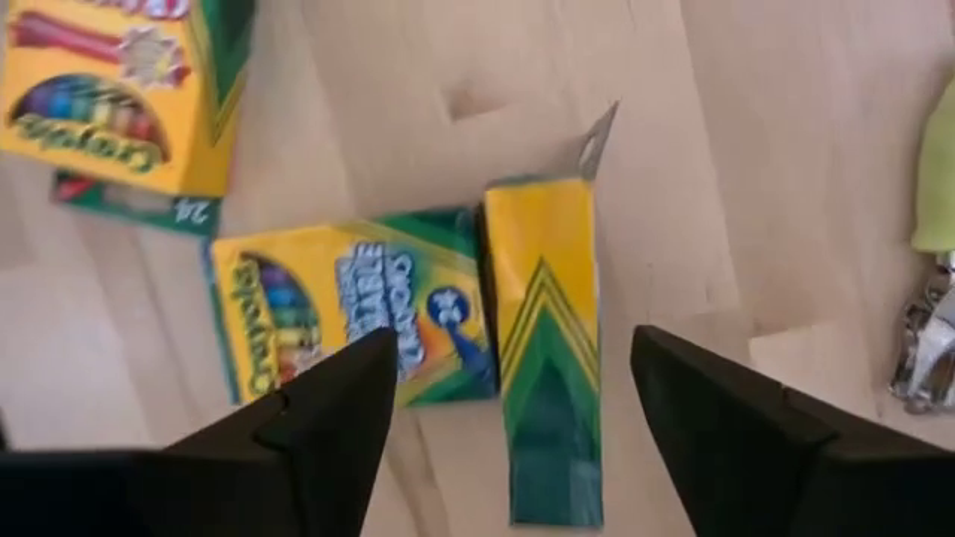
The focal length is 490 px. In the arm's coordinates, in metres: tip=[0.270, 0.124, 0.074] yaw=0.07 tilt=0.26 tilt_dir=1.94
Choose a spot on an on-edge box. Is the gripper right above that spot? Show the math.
On-edge box: pixel (551, 336)
Going straight down, the gripper lands at: (520, 326)
Error right in the picture ≈ 0.008 m
Error up in the picture ≈ -0.003 m
Picture right, in the arm's axes = (cos(yaw), sin(yaw)) = (cos(0.07), sin(0.07)) = (0.998, 0.070)
Picture up, in the arm's axes = (-sin(yaw), cos(yaw)) = (-0.070, 0.998)
Move = error right × picture right + error up × picture up = 0.008 × (0.998, 0.070) + (-0.003) × (-0.070, 0.998) = (0.008, -0.002) m
New position = tip + move = (0.270, 0.124) + (0.008, -0.002) = (0.278, 0.122) m
Distance to move = √(0.008² + (-0.002)²) = 0.008 m
Lined up (within 0.02 m)? 0.008 < 0.02, so yes
